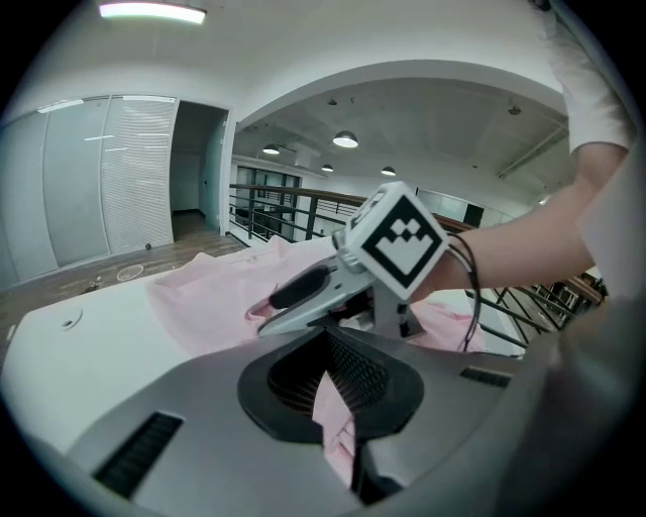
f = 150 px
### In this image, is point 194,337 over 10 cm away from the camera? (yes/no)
yes

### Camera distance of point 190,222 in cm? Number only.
293.7

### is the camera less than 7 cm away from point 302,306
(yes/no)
no

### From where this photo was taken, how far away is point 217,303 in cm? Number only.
19.2

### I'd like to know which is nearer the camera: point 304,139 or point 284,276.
point 284,276

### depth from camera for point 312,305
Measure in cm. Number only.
13.8

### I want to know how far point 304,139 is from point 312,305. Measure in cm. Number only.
677.5

